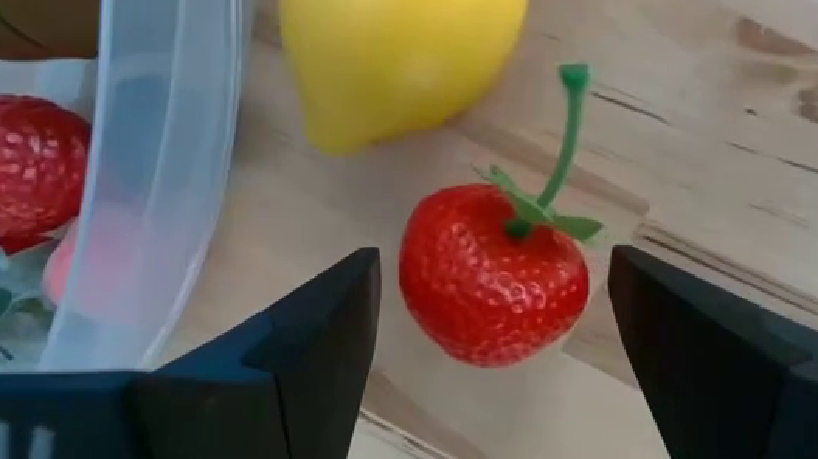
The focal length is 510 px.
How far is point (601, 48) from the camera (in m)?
0.111
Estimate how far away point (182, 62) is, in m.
0.077
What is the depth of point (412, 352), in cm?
13.6
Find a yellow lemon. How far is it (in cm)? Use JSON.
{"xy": [398, 8], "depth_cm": 8.0}
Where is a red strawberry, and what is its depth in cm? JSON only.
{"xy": [494, 273], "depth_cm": 9.0}
